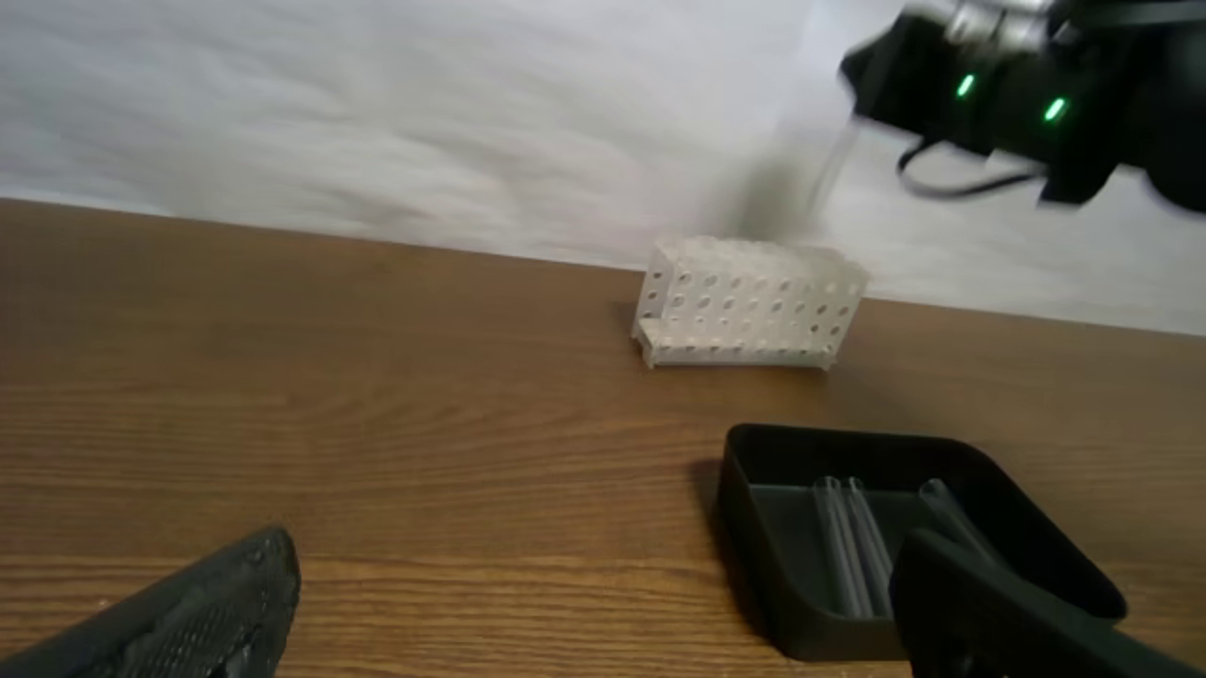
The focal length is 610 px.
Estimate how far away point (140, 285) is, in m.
0.47
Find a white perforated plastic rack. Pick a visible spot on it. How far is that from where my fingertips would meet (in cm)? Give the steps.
Where the fingertips would meet: at (591, 566), depth ≈ 9.6 cm
White perforated plastic rack: at (747, 302), depth ≈ 49.2 cm
Ahead = object depth − fingertip depth = 49.2 − 9.6 = 39.6 cm
Right of the fingertips ≈ 12.7 cm
Down from the fingertips ≈ -6.7 cm
Straight-line distance = √(ahead² + right² + down²) = √(39.6² + 12.7² + (-6.7)²) = 42.1 cm
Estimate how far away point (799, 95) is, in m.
0.59
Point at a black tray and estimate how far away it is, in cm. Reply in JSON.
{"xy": [777, 454], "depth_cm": 38.0}
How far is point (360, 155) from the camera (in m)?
0.56
